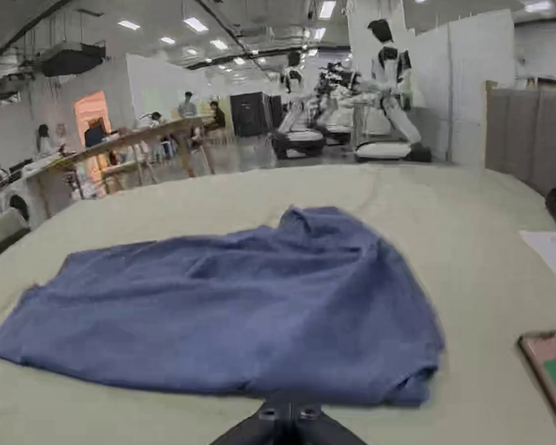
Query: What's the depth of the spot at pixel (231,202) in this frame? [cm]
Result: 71.5 cm.
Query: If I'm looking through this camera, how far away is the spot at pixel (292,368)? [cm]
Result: 20.4 cm.
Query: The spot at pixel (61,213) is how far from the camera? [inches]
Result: 44.7 in.
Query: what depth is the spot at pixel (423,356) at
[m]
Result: 0.196 m.
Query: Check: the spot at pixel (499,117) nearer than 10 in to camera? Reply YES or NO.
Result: NO.
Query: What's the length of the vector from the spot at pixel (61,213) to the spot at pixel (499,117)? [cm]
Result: 193.1 cm.
